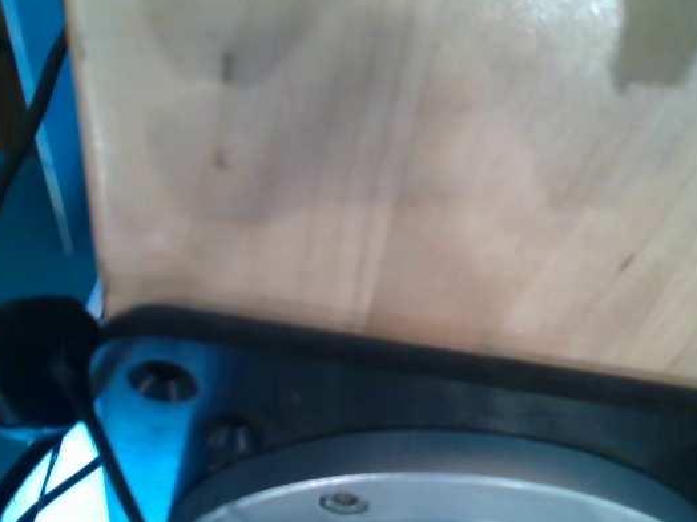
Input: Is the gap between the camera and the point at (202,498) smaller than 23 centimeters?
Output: Yes
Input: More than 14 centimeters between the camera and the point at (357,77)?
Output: No
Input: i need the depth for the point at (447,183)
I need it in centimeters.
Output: About 10.8 centimeters
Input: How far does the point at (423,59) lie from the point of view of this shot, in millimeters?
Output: About 95 millimeters
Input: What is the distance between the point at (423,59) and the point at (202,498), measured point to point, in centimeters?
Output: About 9.0 centimeters
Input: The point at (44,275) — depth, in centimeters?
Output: About 103.6 centimeters
